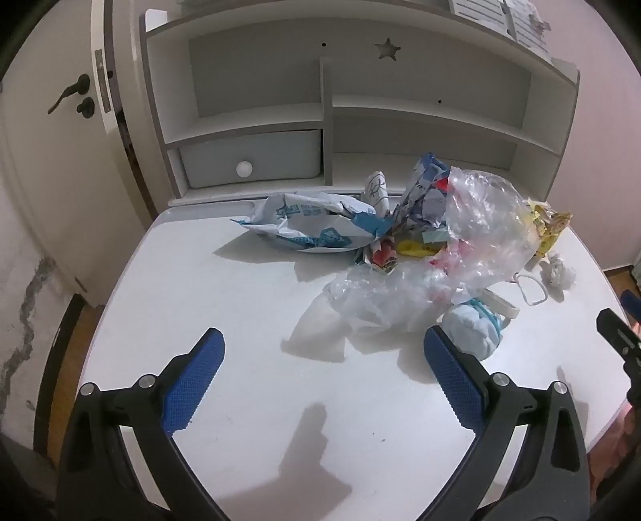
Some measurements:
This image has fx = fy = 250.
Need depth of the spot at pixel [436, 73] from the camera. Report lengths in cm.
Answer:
It's roughly 32.8 cm from the lens.
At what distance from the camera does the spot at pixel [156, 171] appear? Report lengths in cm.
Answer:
47.3 cm or so.
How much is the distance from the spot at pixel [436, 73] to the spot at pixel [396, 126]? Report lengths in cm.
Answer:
That's roughly 14.6 cm.
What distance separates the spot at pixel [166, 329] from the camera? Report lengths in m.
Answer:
Approximately 0.201 m.
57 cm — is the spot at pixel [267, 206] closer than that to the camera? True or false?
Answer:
True.
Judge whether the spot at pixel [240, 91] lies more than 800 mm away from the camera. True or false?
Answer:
False.
